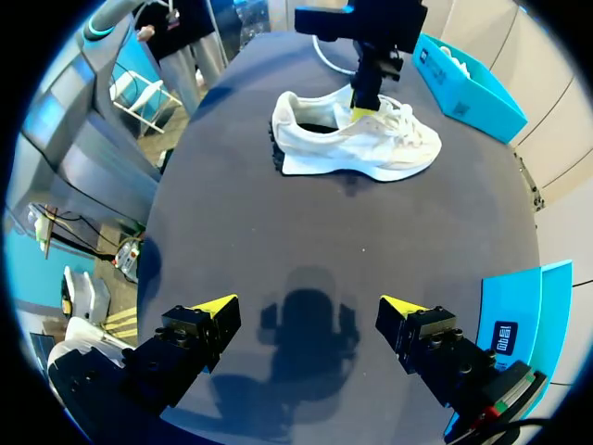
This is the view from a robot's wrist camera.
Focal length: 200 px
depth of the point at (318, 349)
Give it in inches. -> 9.1 in.
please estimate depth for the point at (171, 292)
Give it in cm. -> 25.3 cm.
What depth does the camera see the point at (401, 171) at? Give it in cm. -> 27.6 cm.
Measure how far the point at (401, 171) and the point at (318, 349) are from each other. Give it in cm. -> 29.4 cm.
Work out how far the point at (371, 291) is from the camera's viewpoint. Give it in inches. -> 9.9 in.
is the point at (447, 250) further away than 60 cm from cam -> No.
